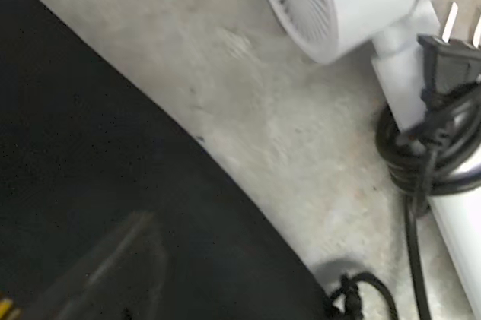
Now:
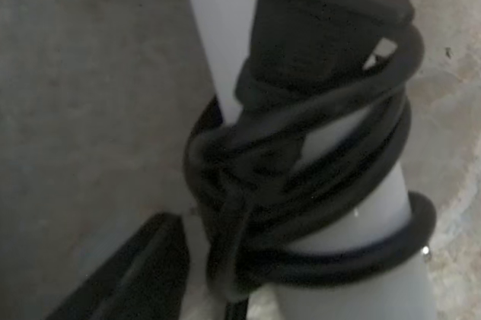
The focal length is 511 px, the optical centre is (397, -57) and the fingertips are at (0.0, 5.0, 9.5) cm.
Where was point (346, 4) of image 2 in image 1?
[468, 55]
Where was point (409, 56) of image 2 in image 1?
out of view
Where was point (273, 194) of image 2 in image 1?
[446, 147]
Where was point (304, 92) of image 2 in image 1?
[453, 96]
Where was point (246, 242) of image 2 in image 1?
[433, 173]
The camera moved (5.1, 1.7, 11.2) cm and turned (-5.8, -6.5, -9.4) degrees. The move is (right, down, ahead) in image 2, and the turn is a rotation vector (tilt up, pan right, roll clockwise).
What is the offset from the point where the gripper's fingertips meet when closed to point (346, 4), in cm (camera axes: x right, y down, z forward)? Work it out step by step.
Same point in image 1: (468, 55)
Lens distortion: small
Corrected for the turn = (468, 55) rotated by (5.8, 6.5, 9.4) degrees = (511, 18)
Parallax in x = 511 - 346 = 165 px
Pixels from centre = 511 - 397 = 114 px
Depth = (focal length · move right - pixels from centre · move ahead) / parallax = (511 · 5.1 - 114 · 11.2) / 165 = (2606.1 - 1276.8) / 165 = 1329.3 / 165 = 8.1 cm
Right of the camera = (x - centre x) · depth / focal length = (346 - 397) · 8.1 / 511 = -0.8 cm
Down from the camera = (y - centre y) · depth / focal length = (4 - (-57)) · 8.1 / 511 = 1.0 cm
From the fingertips = (right, down, depth) - fingertips = (-0.8, 1.0, 8.1) - (0.0, 5.0, 9.5) = (-0.8, -4.0, -1.4) cm
Would closing now pinch that exact spot? no
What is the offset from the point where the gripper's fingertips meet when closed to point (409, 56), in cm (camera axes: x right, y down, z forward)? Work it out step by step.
Same point in image 1: out of view, so can't triangulate
Depth by eye ≈ 10.1 cm
Right of the camera = (x - centre x) · depth / focal length = (409 - 397) · 10.1 / 511 = 0.2 cm
Down from the camera = (y - centre y) · depth / focal length = (56 - (-57)) · 10.1 / 511 = 2.2 cm
From the fingertips = (right, down, depth) - fingertips = (0.2, 2.2, 10.1) - (0.0, 5.0, 9.5) = (0.2, -2.8, 0.6) cm
Would closing now pinch that exact spot? no
